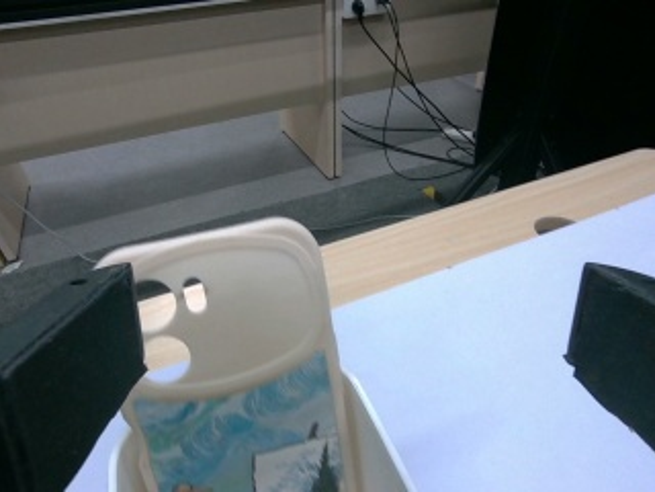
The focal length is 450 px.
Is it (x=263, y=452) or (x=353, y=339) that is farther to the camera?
(x=353, y=339)

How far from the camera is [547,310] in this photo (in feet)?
1.12

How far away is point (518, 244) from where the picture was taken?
0.40m

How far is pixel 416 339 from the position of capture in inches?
12.65

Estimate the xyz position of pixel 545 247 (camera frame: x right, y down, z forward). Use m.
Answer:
(0.194, 0.001, 0.399)

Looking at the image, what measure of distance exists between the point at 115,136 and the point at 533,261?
1.36 metres

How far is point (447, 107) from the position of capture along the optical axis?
232.5 cm

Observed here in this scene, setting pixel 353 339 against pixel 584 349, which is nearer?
pixel 584 349

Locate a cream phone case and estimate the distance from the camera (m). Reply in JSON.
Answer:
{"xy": [238, 339], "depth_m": 0.161}

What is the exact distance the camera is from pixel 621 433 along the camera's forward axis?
0.26 meters

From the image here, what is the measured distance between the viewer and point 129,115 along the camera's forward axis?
1.37 meters

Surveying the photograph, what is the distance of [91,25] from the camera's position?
1195 millimetres

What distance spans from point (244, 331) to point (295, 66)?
1.50 m

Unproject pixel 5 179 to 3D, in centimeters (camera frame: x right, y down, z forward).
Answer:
(-115.5, -23.8, 155.1)

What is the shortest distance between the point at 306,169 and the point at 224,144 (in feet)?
1.58

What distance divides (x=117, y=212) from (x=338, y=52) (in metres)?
1.02

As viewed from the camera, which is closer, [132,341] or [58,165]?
[132,341]

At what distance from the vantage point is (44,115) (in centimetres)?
126.5
